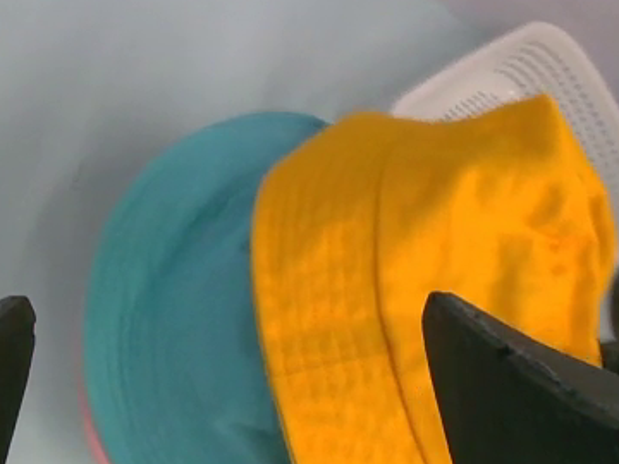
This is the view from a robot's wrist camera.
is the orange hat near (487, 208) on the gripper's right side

Yes

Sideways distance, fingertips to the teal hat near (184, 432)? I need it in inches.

Left 0.8 inches

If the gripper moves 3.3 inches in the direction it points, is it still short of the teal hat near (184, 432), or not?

No

